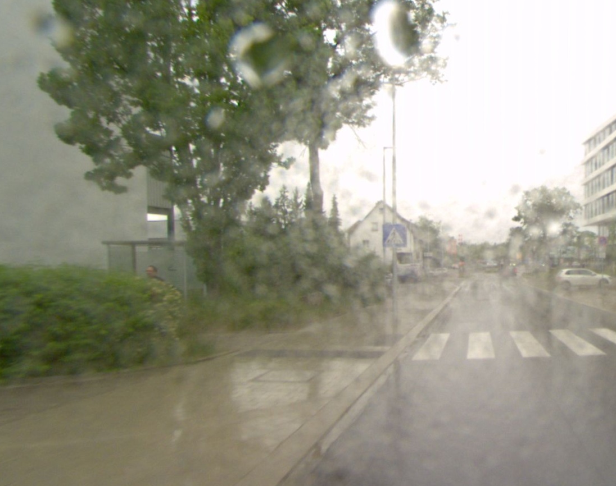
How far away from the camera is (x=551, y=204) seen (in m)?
69.8

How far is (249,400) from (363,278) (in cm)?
1517

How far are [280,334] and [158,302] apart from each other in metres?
5.06

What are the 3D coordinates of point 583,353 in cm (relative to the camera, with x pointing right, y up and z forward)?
(525, -213, 872)

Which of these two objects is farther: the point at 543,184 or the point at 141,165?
the point at 543,184

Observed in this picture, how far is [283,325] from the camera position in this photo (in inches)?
565

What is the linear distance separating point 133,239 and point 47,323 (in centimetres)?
1567

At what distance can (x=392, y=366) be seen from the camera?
893 cm

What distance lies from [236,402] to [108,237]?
53.4 ft

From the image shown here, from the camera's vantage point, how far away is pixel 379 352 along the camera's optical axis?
1044 cm

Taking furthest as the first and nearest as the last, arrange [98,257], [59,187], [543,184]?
[543,184], [98,257], [59,187]

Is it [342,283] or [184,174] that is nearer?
[184,174]

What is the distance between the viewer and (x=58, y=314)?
811 centimetres

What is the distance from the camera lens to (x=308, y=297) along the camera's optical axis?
20.6m

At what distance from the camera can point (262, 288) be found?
22.0 meters

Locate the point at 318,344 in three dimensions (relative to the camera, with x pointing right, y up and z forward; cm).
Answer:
(35, -231, 1199)

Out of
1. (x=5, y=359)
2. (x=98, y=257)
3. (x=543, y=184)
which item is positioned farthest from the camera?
(x=543, y=184)

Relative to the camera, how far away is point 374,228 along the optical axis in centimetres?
7912

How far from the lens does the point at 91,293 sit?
849 centimetres

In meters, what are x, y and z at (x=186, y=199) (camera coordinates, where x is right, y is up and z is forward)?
(-2.96, 1.13, 15.88)

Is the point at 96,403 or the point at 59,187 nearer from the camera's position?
the point at 96,403

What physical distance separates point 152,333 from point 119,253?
37.8 ft

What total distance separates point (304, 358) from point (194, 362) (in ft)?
6.07
